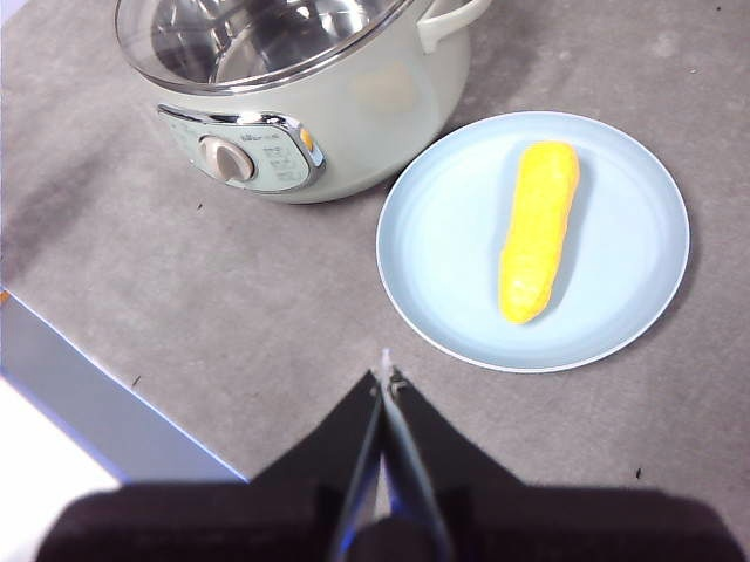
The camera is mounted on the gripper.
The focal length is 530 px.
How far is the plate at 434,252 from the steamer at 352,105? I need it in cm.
11.7 cm
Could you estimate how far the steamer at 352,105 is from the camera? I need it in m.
0.338 m
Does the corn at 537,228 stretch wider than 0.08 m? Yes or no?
no
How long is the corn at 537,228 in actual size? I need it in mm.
129 mm
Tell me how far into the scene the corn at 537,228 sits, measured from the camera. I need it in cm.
33.6 cm
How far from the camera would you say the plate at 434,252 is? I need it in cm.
38.3 cm
